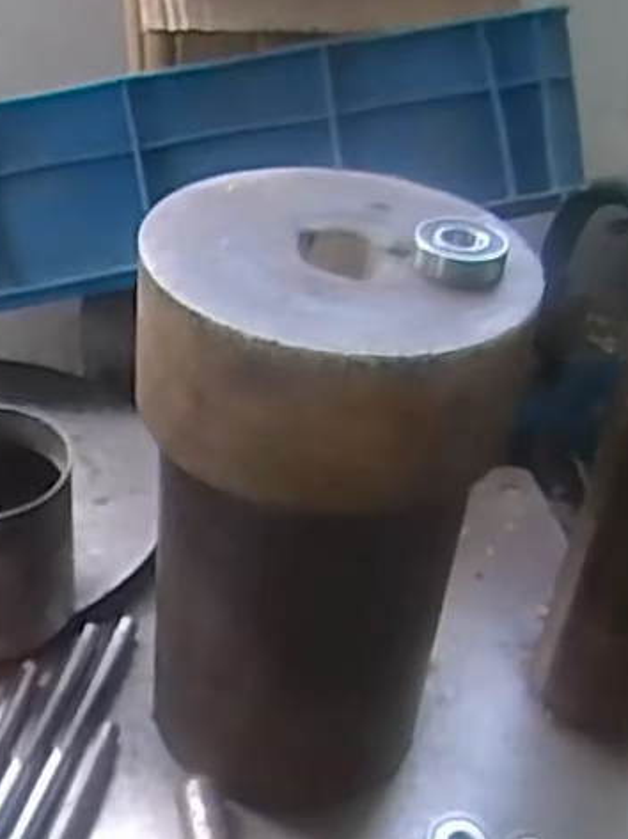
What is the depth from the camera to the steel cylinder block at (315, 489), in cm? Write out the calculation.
Edge pixels: (340, 168), (340, 806)
Real size across the view ≈ 27.6 cm
Apparent size = 806 - 168 = 638 px
Focal length ≈ 1120 px
Depth = focal length · real size / apparent size = 1120 · 27.6 / 638 = 48.5 cm
